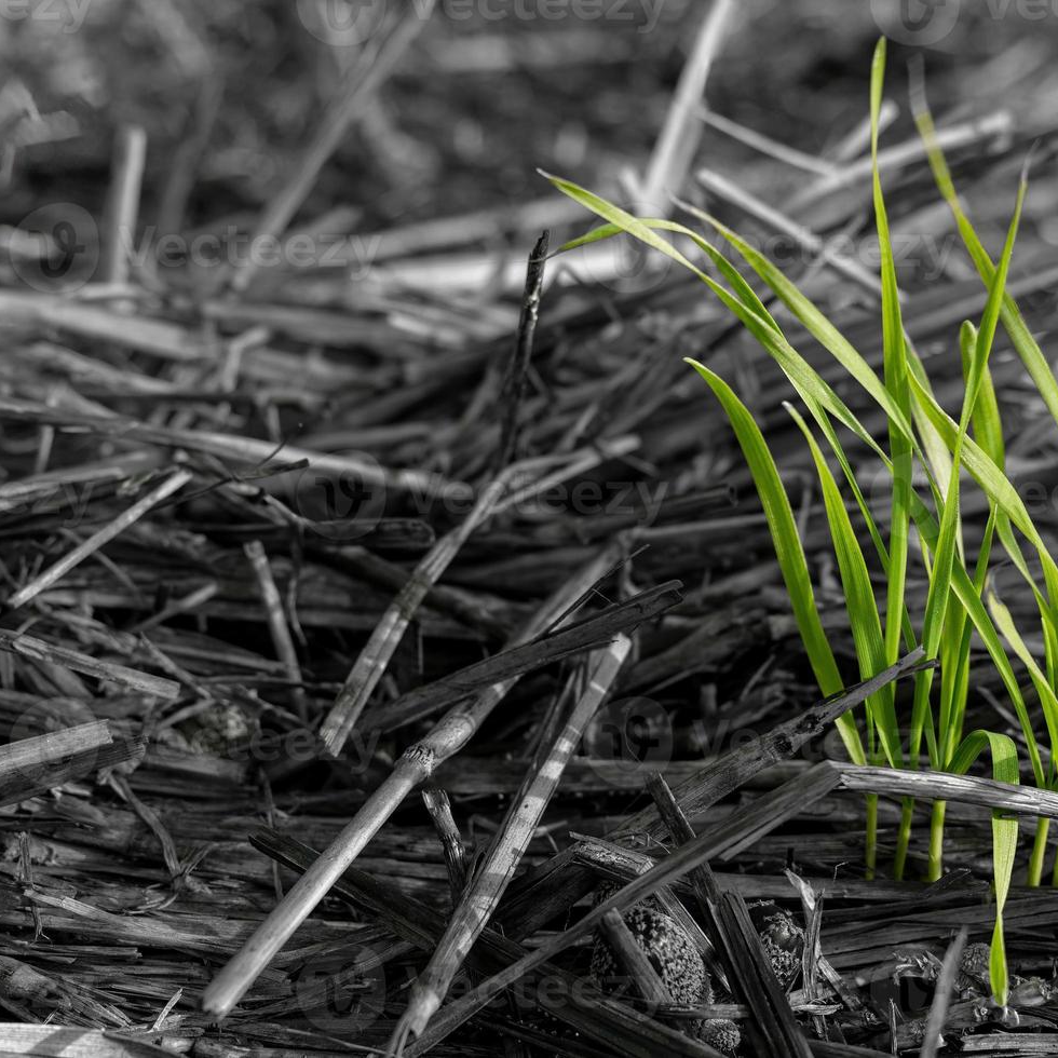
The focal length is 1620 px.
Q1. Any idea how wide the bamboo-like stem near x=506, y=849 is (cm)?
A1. 0.6 centimeters

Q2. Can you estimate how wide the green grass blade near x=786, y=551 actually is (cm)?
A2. 0.6 centimeters

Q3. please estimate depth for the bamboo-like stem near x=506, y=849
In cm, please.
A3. 33.7 centimeters

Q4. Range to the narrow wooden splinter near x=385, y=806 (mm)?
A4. 337 millimeters

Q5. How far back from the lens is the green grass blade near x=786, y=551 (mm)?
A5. 340 millimeters

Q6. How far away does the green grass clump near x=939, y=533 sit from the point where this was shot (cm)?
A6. 32.4 centimeters

